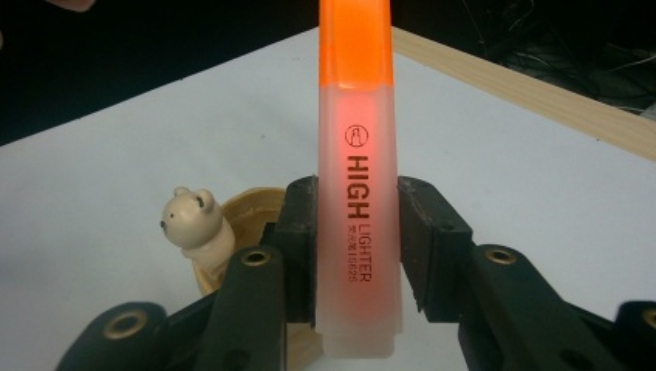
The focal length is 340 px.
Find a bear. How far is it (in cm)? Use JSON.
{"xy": [197, 228], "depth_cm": 14.3}
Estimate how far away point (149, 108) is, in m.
0.396
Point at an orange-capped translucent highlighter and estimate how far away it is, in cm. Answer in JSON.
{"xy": [358, 251], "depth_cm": 8.1}
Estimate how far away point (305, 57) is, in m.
0.457
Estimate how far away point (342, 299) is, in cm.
8.3
